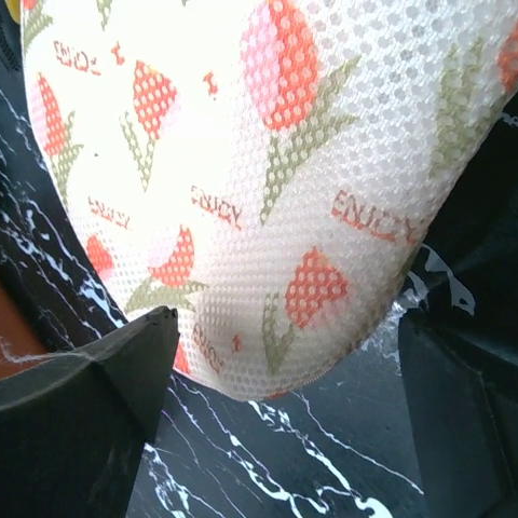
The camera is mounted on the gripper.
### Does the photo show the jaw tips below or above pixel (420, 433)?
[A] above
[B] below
A

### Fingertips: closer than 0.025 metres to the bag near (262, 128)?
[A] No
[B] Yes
A

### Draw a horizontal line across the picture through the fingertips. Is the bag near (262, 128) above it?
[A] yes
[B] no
A

